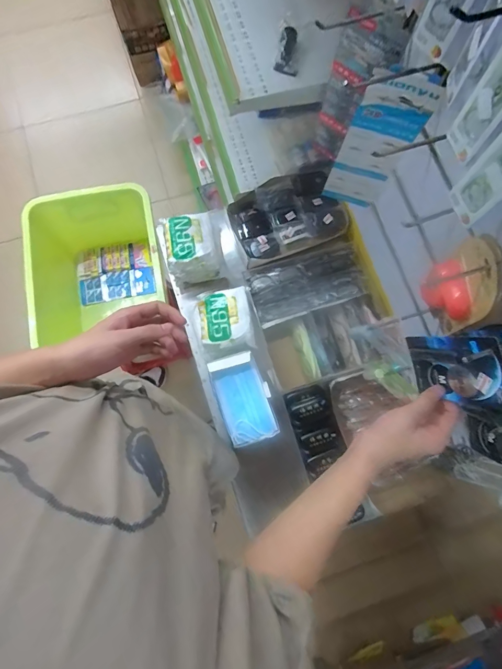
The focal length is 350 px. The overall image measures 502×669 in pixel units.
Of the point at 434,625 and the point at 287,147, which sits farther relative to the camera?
the point at 434,625

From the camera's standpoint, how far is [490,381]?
39.5cm

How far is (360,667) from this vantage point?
1210 mm

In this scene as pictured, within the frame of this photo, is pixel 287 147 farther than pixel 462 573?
No

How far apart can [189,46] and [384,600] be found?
6.445ft

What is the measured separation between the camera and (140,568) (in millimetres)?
247

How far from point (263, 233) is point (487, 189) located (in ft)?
1.869

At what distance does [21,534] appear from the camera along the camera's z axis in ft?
0.707

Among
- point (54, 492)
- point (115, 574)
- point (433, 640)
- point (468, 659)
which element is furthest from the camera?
point (433, 640)

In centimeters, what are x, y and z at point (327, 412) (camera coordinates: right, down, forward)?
(15.4, 15.8, 71.4)

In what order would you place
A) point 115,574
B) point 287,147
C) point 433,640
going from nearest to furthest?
point 115,574 → point 287,147 → point 433,640

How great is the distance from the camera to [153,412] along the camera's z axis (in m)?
0.477

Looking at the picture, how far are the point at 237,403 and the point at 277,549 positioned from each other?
34.6 centimetres

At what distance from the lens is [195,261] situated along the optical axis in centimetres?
78.2

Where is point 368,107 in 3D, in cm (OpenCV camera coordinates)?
(16.6, -32.0, 49.8)

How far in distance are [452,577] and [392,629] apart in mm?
287

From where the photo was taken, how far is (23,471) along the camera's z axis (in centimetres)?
26.0

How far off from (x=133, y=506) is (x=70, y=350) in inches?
8.35

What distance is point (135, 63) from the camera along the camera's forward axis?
1.595 meters

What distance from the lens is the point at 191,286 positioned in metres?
0.834

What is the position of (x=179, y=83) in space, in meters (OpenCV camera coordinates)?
(-0.287, -1.002, 1.407)

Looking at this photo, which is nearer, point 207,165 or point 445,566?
point 445,566

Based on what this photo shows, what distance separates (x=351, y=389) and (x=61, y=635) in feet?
2.132
